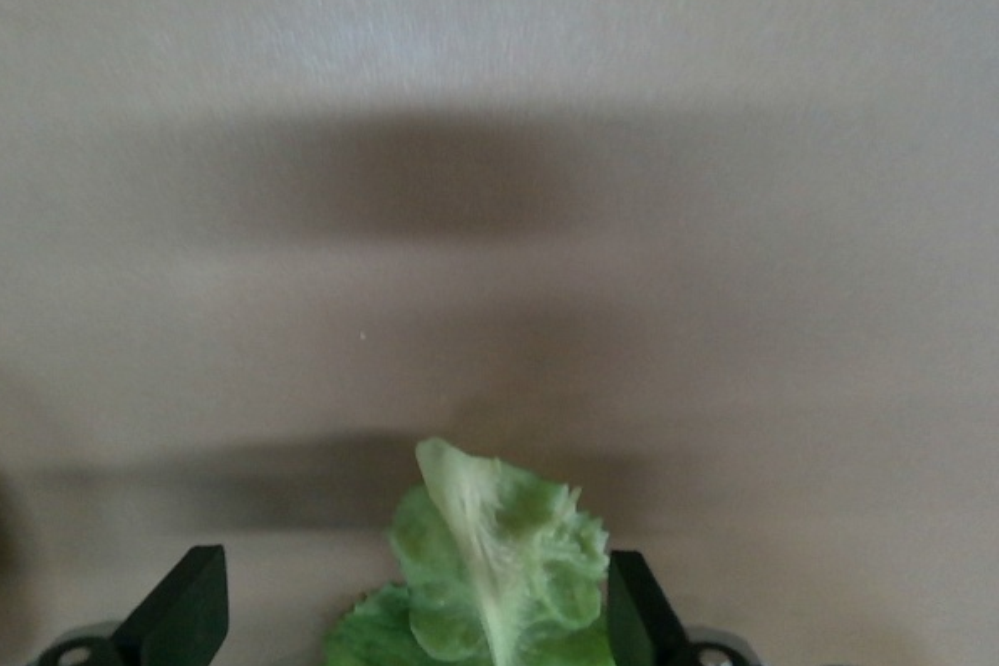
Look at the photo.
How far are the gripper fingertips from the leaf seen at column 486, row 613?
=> 2.5 centimeters
